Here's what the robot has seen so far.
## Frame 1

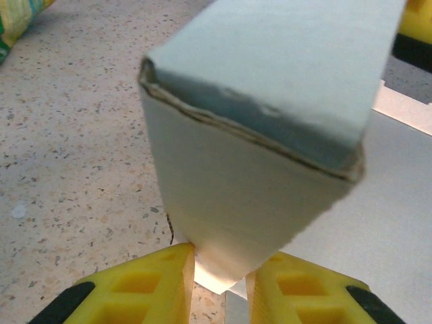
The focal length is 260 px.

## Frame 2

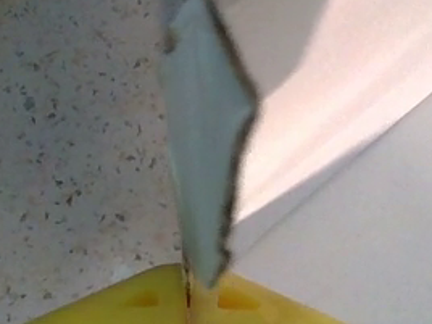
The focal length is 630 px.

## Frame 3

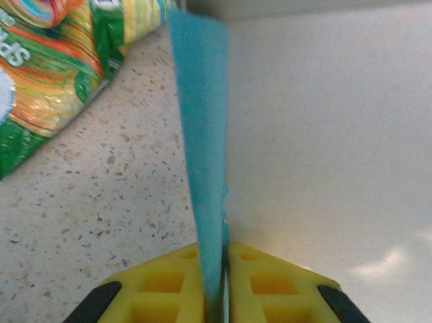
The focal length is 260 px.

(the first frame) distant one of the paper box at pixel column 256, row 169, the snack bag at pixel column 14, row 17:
The snack bag
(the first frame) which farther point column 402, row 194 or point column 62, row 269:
Point column 402, row 194
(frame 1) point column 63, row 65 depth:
20.6 centimeters
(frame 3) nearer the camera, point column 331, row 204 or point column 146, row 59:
Point column 331, row 204
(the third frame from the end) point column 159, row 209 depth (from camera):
15.5 centimeters
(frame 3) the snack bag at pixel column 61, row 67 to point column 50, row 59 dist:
0.6 centimeters
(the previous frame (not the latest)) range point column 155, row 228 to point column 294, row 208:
4.9 centimeters
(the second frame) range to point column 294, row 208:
22.7 centimeters
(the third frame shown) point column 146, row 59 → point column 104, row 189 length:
8.7 centimeters
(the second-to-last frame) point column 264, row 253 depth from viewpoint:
22.2 centimeters
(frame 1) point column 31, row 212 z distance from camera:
14.3 centimeters
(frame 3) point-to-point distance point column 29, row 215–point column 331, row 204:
15.2 centimeters
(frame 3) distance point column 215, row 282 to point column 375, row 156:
12.1 centimeters
